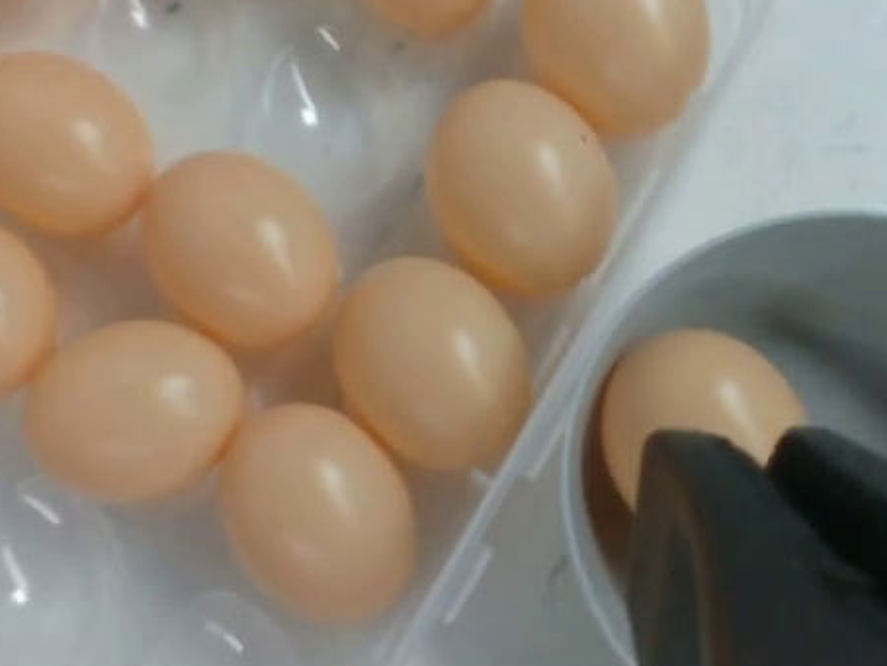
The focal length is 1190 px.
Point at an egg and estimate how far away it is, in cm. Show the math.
Pixel: (319, 516)
Endpoints: (317, 407), (317, 620)
Apparent span = 620 - 407 = 213 px
Actual span ≈ 4.7 cm
Distance = focal length × actual span / apparent span = 1190 × 4.7 / 213 = 26.3 cm
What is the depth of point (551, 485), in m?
0.30
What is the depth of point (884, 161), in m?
0.31
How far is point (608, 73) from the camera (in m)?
0.29
